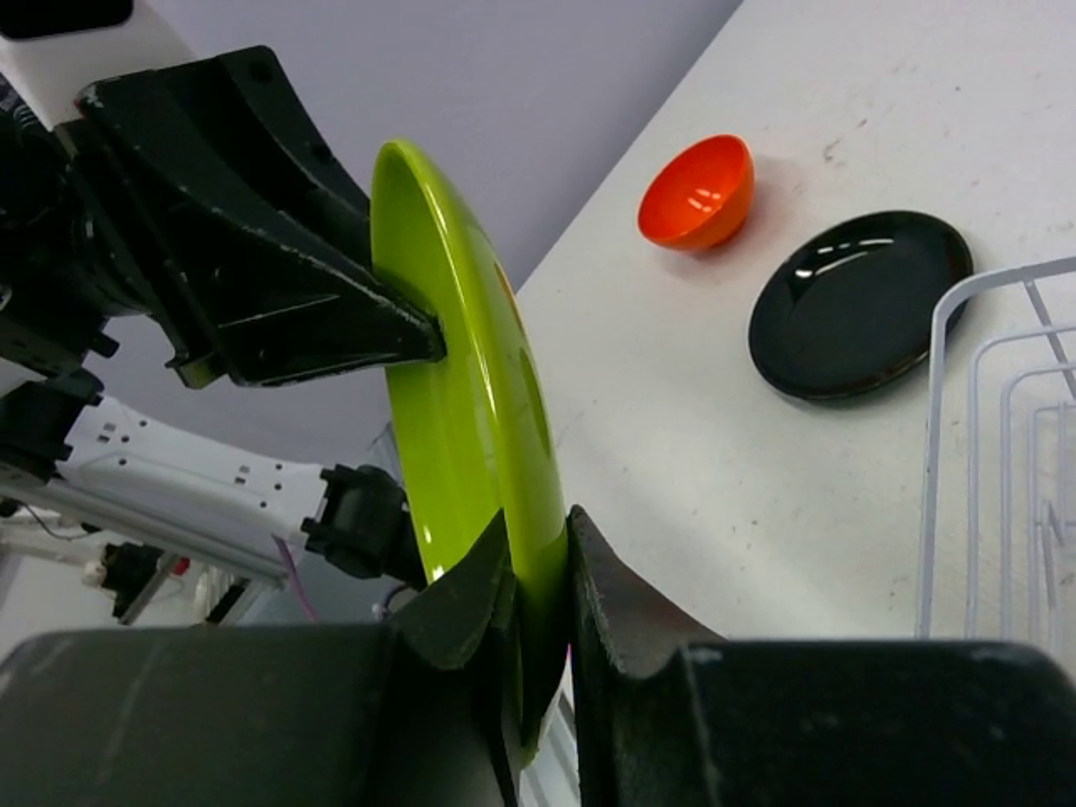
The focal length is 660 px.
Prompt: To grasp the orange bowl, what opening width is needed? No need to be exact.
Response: 4 inches.

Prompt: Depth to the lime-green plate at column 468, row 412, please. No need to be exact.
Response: 8 inches.

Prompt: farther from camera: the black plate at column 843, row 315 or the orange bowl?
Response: The orange bowl.

